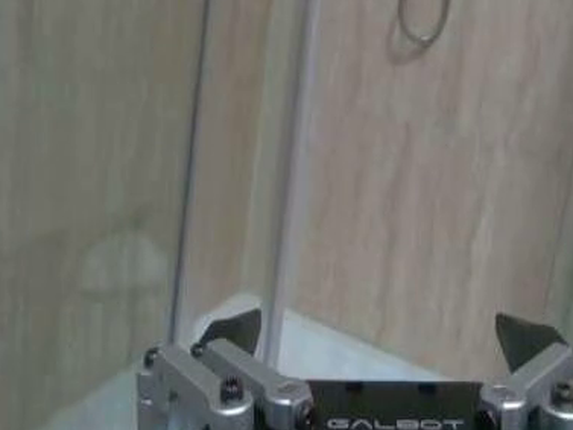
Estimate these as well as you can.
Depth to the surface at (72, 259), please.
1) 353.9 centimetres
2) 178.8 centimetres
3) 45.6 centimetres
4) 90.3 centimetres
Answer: 4)
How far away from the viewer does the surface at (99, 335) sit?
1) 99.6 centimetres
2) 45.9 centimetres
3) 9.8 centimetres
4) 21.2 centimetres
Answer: 1)
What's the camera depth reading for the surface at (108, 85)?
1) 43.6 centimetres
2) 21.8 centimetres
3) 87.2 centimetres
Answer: 3)
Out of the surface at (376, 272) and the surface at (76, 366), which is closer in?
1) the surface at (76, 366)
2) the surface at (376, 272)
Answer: 1)
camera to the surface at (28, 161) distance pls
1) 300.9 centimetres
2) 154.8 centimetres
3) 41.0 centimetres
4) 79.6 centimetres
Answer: 4)
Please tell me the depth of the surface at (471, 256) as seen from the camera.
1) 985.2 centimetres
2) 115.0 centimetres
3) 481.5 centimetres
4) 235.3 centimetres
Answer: 2)
